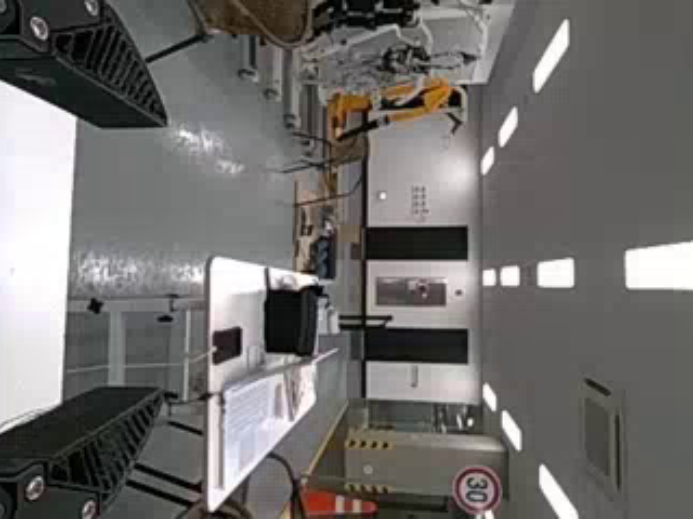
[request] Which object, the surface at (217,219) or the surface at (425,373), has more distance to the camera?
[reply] the surface at (425,373)
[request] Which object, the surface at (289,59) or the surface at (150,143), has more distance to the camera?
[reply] the surface at (289,59)
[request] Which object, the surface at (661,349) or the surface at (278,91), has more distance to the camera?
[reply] the surface at (278,91)
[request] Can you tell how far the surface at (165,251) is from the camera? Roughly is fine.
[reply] about 7 feet
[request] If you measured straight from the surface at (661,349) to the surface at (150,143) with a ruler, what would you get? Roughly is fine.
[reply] about 11 feet
